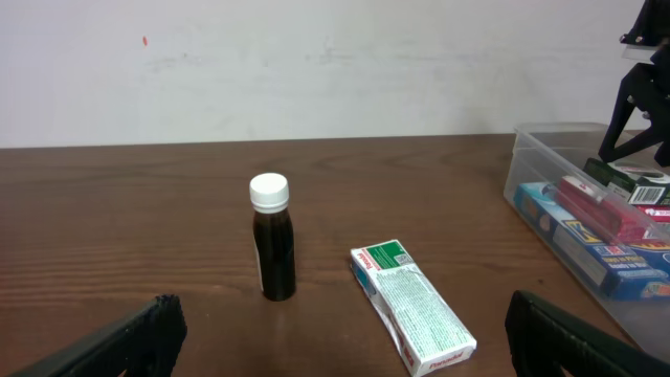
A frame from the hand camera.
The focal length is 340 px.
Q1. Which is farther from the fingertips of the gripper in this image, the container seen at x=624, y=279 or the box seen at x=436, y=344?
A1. the container

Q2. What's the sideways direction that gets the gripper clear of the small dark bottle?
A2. right

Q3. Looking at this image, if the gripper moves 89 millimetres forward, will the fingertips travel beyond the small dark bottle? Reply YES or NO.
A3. NO

